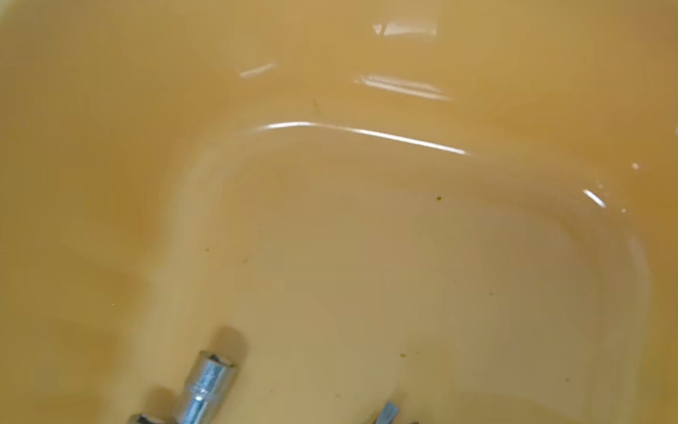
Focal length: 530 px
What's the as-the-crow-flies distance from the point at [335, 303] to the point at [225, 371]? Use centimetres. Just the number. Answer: 3.3
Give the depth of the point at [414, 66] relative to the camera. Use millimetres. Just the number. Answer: 131
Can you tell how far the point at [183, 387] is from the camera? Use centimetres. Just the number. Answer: 14.3
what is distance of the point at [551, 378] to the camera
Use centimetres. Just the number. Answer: 13.2
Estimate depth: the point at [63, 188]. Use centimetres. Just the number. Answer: 12.8
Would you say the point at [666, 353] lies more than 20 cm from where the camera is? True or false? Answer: false
